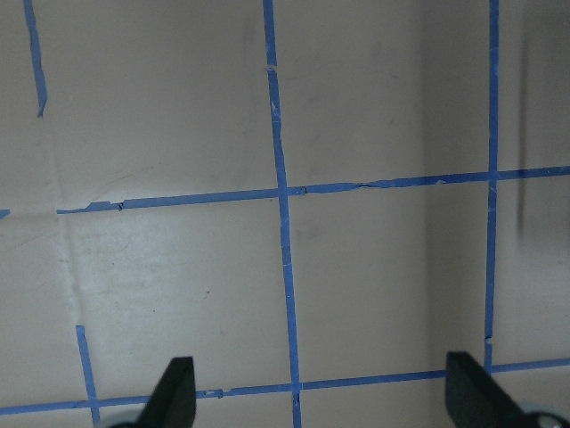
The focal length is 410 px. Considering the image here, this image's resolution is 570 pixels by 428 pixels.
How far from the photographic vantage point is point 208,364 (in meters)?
0.495

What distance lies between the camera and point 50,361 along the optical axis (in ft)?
1.599

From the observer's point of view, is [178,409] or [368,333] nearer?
[178,409]

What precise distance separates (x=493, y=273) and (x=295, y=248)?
0.236 metres

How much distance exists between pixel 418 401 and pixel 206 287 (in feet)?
0.977

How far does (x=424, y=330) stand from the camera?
49.6 cm

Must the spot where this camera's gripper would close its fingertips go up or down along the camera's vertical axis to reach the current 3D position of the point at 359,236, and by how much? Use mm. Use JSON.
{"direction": "up", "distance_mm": 32}

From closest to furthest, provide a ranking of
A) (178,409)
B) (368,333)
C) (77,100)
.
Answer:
1. (178,409)
2. (77,100)
3. (368,333)

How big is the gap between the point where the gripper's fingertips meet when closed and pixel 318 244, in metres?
0.314

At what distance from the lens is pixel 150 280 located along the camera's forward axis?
0.474m

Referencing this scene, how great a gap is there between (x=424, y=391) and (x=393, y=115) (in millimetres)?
337

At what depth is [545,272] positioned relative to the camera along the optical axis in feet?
1.601

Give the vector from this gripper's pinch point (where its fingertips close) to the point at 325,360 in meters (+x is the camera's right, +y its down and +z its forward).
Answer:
(0.035, 0.119, 0.339)

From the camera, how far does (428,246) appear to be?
477mm

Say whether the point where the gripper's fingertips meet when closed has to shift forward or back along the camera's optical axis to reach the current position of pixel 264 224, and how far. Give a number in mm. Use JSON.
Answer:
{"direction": "forward", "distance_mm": 306}

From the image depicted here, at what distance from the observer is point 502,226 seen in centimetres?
47.6

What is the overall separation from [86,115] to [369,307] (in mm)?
379

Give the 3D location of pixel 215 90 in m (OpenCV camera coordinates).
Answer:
(-0.075, -0.131, 0.438)

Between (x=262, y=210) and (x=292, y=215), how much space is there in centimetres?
3.4

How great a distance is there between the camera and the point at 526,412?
522 mm

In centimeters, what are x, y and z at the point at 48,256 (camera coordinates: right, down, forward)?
(-26.8, 4.7, 46.5)

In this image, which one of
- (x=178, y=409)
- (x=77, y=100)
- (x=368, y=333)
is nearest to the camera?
(x=178, y=409)

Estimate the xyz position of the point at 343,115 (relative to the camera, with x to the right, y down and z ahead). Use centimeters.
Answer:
(6.1, -10.6, 44.7)

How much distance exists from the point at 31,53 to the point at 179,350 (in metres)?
0.361

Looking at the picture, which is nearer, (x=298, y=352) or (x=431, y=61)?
(x=431, y=61)

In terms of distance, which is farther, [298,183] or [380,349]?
[380,349]

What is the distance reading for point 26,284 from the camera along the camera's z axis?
0.470m
